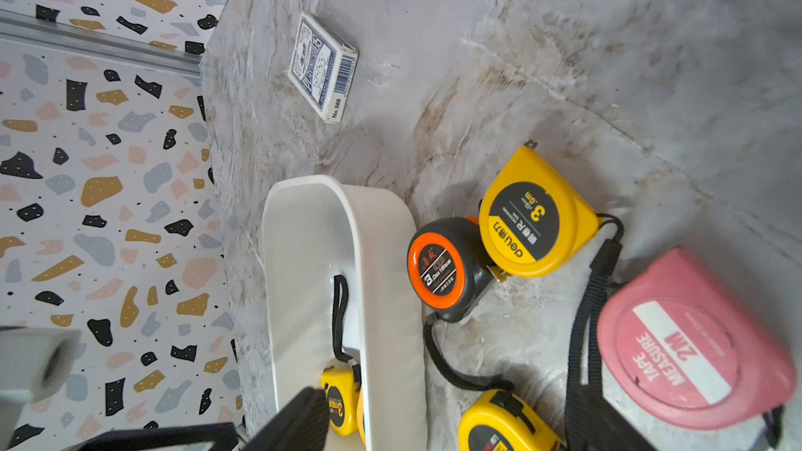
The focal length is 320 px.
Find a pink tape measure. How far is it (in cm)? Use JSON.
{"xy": [691, 355], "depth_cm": 12.6}
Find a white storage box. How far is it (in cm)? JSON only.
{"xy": [333, 228], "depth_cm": 33.7}
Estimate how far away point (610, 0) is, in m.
0.15
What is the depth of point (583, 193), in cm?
16.9
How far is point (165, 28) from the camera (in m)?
0.60
